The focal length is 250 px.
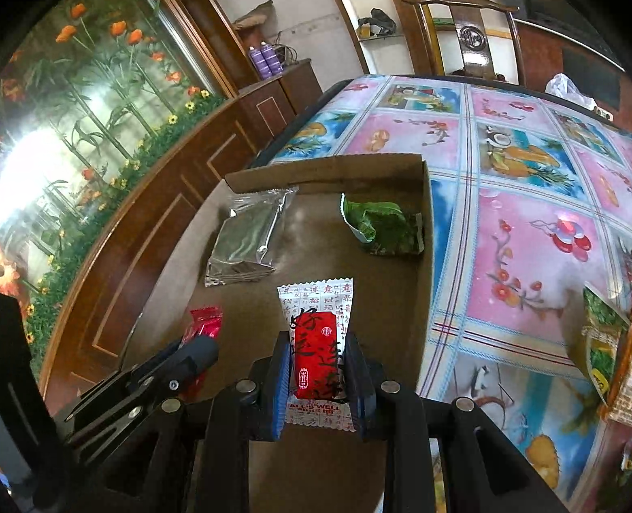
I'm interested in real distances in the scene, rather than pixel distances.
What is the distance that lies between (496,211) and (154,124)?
1163 millimetres

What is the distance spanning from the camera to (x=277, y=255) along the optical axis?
20.2 centimetres

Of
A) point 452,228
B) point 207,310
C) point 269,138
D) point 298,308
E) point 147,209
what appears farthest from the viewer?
point 269,138

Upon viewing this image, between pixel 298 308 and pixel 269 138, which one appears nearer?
pixel 298 308

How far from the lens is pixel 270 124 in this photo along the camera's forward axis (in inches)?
47.43

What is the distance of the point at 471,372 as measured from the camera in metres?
0.11

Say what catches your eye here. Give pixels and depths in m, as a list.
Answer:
- white-and-red snack packet [318, 351]: 0.105 m
- flowered pink-and-blue cloth [520, 196]: 0.159 m

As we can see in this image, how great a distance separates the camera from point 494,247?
5.73 inches

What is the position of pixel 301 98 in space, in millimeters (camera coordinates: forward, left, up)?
(1255, 81, 941)

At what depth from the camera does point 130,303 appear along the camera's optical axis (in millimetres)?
724

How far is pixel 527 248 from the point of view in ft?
0.44

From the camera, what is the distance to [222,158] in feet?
3.42

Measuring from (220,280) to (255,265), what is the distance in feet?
0.15

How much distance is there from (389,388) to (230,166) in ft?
3.98

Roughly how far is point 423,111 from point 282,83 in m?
1.13

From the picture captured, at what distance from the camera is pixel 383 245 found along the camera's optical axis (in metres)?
0.16

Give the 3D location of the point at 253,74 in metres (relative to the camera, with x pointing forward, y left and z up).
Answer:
(1.092, 0.343, 1.035)

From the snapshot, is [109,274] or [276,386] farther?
[109,274]
